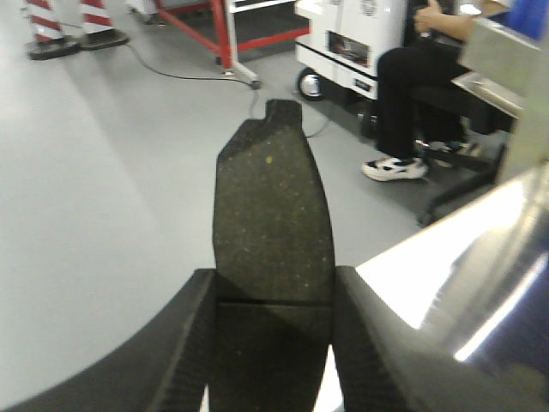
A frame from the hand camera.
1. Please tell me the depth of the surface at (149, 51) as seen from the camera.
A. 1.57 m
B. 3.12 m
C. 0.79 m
B. 3.12 m
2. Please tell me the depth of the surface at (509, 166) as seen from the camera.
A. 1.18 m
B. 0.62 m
B. 0.62 m
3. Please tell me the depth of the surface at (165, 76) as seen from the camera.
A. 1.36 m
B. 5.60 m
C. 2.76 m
C. 2.76 m
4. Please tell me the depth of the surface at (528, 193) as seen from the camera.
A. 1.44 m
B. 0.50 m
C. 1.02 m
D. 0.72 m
B. 0.50 m
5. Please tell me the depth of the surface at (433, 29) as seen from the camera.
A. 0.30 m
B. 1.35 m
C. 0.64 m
B. 1.35 m
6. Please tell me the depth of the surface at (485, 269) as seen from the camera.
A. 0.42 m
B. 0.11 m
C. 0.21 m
A. 0.42 m
